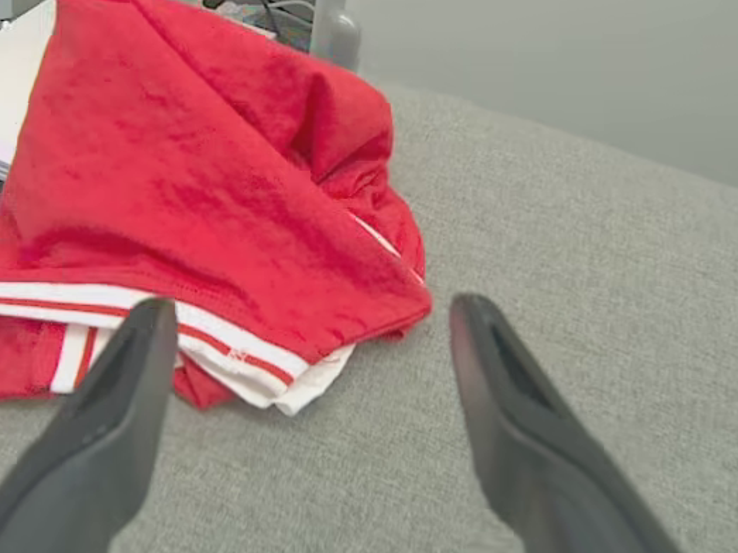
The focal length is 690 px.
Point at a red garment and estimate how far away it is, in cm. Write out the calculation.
Position in the image: (196, 193)
Endpoints: (9, 176), (384, 336)
Size in pixels = √((384 - 9)² + (336 - 176)²) = 408 px
True size ≈ 15.1 cm
Depth = focal length × true size / size in pixels = 690 × 15.1 / 408 = 25.5 cm
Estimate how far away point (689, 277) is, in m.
0.304
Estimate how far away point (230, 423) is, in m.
0.241
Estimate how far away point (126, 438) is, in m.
0.081
